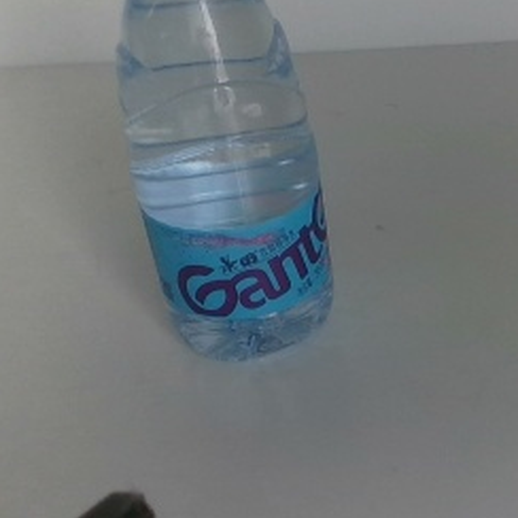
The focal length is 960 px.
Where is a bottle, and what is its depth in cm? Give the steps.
Pixel: (211, 96)
Opposite edges: (130, 148), (306, 121)
Span in pixels = sqrt((306 - 130)^2 + (148 - 121)^2) = 178 px
Actual span: about 6.0 cm
Depth = focal length * actual span / span in pixels = 960 * 6.0 / 178 = 32.4 cm
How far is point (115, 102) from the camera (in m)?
0.586
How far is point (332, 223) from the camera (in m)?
0.450
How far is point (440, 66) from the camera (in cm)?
60.6
